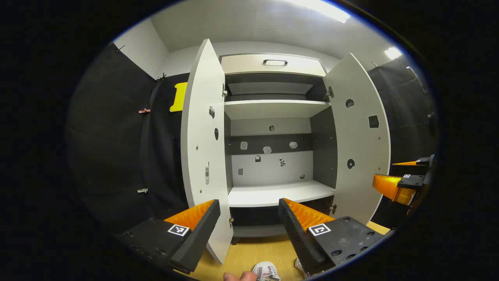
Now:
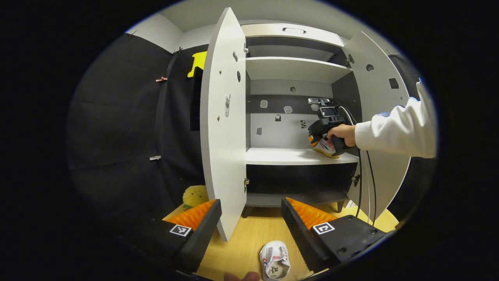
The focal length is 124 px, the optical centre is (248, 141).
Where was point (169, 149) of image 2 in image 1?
[155, 182]
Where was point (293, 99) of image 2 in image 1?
[272, 138]
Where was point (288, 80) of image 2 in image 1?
[267, 118]
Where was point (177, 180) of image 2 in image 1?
[165, 212]
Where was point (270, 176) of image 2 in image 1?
[254, 210]
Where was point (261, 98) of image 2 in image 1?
[241, 140]
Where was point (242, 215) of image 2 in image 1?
[232, 243]
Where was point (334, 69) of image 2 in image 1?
[312, 105]
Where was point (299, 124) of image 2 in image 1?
[278, 163]
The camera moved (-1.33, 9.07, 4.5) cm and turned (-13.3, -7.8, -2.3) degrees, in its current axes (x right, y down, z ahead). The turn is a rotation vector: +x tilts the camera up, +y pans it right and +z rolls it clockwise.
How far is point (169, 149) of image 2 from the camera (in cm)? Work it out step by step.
In image 1: (155, 182)
Lens distortion: too large to triangulate
Depth ~ 83.9 cm
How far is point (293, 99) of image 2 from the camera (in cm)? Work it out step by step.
In image 1: (272, 138)
Lens distortion: too large to triangulate
Depth ~ 64.0 cm
